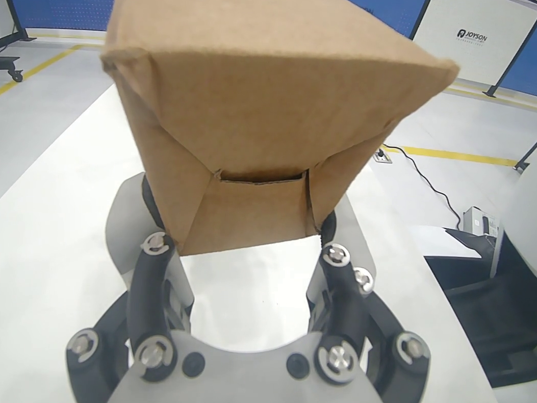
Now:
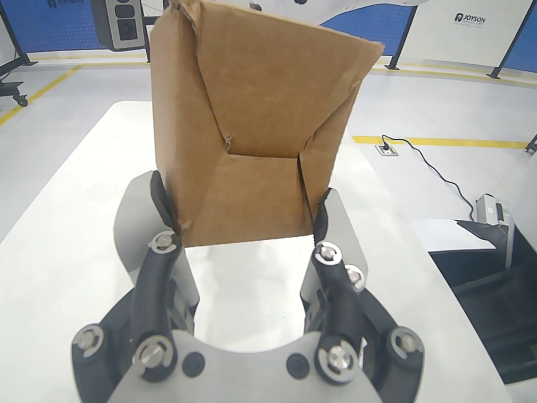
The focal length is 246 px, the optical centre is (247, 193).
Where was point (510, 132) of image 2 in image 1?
[501, 150]
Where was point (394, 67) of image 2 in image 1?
hidden
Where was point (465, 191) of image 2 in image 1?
[454, 202]
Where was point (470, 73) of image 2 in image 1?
[467, 89]
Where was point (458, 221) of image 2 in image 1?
[447, 229]
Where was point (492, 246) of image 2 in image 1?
[478, 255]
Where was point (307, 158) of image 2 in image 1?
moved
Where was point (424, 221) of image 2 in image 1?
[414, 226]
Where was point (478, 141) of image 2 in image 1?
[469, 156]
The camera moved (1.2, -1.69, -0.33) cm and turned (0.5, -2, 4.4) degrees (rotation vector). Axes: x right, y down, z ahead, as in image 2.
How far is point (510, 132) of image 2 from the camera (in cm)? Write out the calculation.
In image 1: (501, 150)
Lens distortion: too large to triangulate
Depth by eye ≈ 190.9 cm
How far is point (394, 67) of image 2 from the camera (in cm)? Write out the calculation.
In image 1: hidden, so can't triangulate
Depth by eye ≈ 291.6 cm
